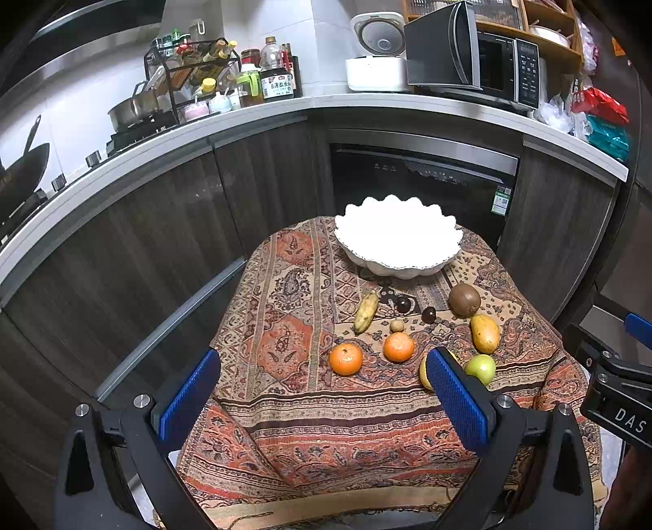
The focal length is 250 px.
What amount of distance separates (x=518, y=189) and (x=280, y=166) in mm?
691

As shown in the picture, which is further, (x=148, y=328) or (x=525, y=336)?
(x=148, y=328)

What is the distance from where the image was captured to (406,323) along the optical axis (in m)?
0.412

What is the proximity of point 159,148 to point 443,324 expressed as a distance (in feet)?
2.070

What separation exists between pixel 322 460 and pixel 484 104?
3.376ft

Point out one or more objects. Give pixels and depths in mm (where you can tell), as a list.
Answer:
- green apple (481, 368): 282 mm
- white scalloped bowl (397, 241): 578 mm
- small banana (365, 312): 412 mm
- mango (484, 334): 332 mm
- spice rack (191, 73)
- kiwi (465, 299): 380 mm

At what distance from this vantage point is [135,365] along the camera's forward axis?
1.532 ft

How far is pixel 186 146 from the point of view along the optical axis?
0.430m

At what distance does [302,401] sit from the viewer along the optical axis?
324 mm

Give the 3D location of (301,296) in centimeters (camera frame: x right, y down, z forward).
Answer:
(-4.1, 3.8, 48.3)

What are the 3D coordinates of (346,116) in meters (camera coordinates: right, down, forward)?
(0.076, -0.497, 0.658)

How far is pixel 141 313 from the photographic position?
46.2 centimetres

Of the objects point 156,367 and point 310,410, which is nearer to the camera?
point 310,410

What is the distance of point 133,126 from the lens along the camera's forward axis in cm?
45.9

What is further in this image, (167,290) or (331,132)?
(331,132)

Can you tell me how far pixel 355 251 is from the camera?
467mm

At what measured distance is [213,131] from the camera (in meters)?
0.451

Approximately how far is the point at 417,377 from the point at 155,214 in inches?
22.62
